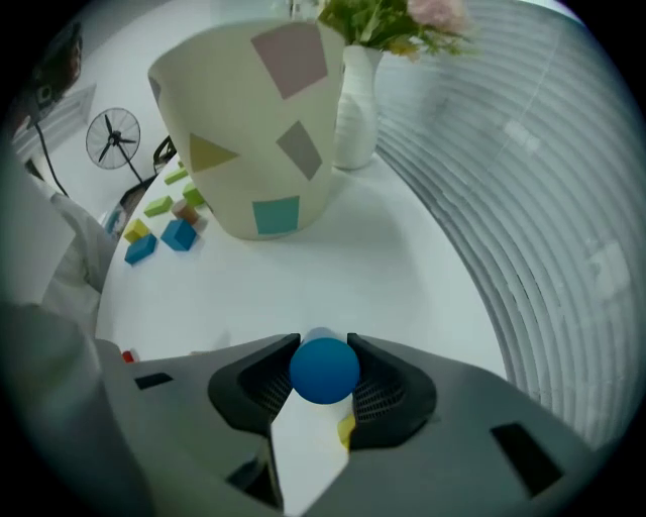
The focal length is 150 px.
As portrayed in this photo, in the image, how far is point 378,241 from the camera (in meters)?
0.192

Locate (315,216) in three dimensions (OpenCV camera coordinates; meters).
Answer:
(-0.010, -0.055, 0.199)

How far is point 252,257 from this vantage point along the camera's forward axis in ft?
0.586

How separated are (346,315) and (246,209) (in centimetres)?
14.9

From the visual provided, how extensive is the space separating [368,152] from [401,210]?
0.443 feet

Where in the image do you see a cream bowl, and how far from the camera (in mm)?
[252, 132], 87 mm

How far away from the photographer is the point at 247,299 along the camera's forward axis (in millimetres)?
155

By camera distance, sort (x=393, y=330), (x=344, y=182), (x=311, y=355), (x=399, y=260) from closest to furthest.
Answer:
1. (x=311, y=355)
2. (x=393, y=330)
3. (x=399, y=260)
4. (x=344, y=182)

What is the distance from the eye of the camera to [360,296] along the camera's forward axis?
159 millimetres

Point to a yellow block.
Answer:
[347,429]

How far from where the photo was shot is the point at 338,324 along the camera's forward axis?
0.144 metres

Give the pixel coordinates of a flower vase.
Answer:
(353, 110)

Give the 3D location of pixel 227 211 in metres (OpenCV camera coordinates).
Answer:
(-0.102, -0.050, 0.144)

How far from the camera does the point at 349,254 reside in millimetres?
183

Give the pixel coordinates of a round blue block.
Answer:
[324, 365]

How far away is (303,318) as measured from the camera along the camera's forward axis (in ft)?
0.483

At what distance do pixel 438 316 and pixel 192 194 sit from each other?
0.405 metres

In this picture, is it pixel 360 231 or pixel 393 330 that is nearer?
pixel 393 330

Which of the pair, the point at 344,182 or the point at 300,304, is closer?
the point at 300,304

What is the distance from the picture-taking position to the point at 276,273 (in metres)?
0.171

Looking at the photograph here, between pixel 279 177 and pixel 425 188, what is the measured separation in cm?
30.4
